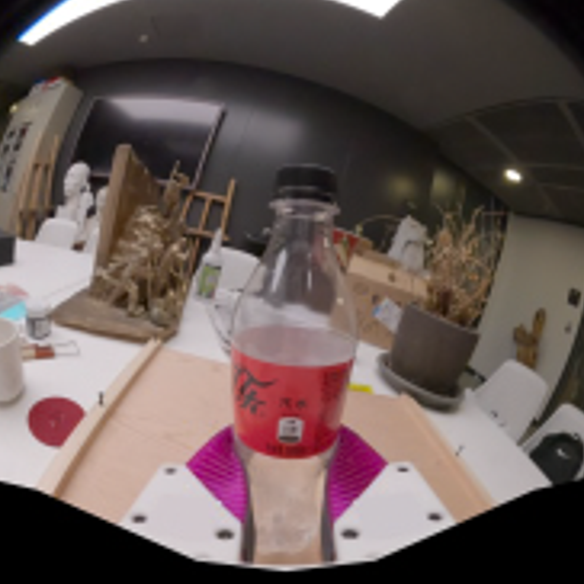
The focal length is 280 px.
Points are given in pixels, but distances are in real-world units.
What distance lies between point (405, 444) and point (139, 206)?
0.83 meters

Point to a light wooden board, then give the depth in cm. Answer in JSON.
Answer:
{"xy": [139, 418], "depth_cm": 28.7}

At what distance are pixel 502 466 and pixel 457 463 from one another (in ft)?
0.52

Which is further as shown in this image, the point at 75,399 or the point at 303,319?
the point at 75,399

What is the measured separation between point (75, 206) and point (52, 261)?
1616 millimetres

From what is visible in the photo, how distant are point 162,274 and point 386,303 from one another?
2.249 feet

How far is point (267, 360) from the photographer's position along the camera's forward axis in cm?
9.0

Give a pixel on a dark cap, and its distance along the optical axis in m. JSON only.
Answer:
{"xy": [306, 187], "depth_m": 0.097}

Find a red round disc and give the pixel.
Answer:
(56, 421)

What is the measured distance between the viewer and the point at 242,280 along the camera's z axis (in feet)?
5.93

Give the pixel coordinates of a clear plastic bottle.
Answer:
[290, 360]

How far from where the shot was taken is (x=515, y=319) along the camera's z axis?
3074mm

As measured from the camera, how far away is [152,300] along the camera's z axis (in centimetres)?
51.7

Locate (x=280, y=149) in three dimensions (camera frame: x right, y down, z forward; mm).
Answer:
(-98, -1327, 2355)

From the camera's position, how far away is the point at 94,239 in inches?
50.84

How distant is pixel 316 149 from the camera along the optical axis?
7.904 ft

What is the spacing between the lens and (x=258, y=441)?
3.78 inches

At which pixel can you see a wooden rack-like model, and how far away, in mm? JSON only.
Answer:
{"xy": [139, 264], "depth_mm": 505}

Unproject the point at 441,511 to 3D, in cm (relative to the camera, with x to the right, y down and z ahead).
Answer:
(4.8, 6.7, 5.7)

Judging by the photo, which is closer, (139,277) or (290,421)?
(290,421)

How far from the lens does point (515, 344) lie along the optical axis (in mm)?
2995

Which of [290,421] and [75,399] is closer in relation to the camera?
[290,421]

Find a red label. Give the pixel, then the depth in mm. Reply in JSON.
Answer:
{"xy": [287, 396], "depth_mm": 91}
